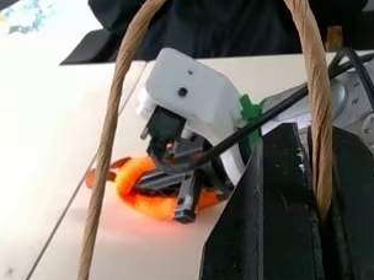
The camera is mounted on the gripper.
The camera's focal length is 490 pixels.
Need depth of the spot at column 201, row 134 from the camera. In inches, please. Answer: Somewhere near 11.9 in.
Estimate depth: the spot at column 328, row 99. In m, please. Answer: Approximately 0.073 m.
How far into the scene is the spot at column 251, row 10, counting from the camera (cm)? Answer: I'd say 91.5 cm.
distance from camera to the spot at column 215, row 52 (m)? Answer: 0.889 m or so.
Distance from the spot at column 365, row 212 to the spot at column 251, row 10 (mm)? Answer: ~895 mm
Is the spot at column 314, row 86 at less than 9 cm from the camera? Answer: yes
